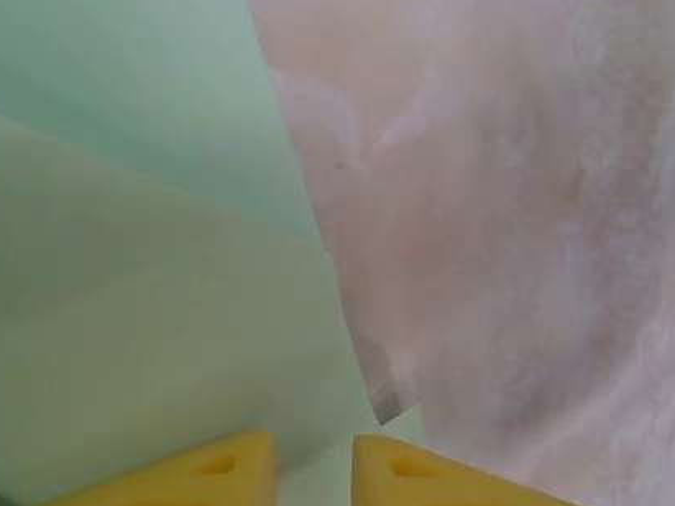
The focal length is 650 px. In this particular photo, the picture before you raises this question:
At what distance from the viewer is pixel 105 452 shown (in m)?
0.080

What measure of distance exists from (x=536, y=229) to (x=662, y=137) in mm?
71

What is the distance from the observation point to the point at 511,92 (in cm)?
13.3

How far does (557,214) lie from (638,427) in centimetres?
8.6

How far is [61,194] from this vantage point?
7.2 centimetres

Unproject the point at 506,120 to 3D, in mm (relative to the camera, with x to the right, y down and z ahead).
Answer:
(34, -27, 133)

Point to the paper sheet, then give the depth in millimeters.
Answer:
(40, 239), 71 millimeters

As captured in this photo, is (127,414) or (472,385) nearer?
(127,414)

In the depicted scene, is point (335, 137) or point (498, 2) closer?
point (335, 137)

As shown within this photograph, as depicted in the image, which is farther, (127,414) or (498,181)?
(498,181)

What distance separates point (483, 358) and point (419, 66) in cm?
6.2

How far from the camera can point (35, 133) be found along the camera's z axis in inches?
2.74

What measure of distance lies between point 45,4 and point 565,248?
12.5 cm

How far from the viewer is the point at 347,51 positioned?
0.100 m

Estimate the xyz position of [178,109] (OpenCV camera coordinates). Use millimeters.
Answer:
(-20, -18, 81)

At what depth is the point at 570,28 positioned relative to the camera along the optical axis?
0.146 meters

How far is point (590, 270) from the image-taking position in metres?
0.166

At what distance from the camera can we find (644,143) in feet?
0.592
